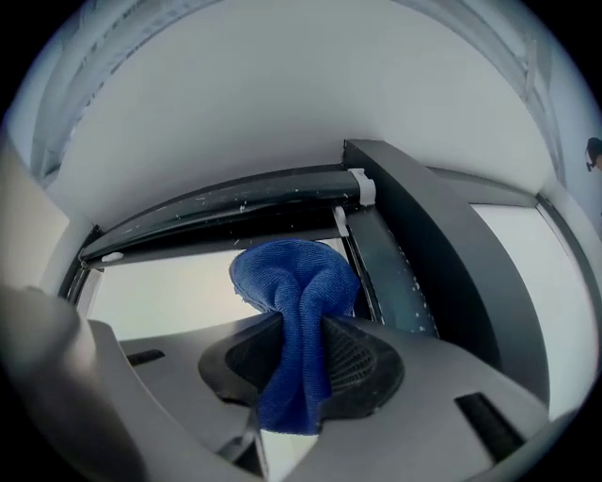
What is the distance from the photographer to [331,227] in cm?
13.6

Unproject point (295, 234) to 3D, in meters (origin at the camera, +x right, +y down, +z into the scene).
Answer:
(-0.006, -0.005, 0.136)

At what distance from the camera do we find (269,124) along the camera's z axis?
7.21 inches

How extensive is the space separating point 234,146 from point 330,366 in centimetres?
30.9

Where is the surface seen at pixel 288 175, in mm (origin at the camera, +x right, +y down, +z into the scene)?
(-24, -113, 234)

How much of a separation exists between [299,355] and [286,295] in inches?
1.89

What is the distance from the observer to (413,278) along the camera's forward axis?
0.287 ft

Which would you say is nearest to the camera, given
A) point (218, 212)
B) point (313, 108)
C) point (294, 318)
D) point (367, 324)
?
point (367, 324)

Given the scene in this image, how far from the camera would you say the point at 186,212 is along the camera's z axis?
0.13 meters

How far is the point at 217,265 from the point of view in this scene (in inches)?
8.47

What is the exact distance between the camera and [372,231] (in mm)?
118

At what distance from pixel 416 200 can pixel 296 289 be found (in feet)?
0.38

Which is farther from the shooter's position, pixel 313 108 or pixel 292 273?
pixel 313 108

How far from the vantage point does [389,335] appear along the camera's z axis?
0.06 m

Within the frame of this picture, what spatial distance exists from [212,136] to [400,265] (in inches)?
12.06

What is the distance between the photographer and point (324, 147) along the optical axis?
0.717 feet

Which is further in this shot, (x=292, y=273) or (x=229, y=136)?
(x=229, y=136)
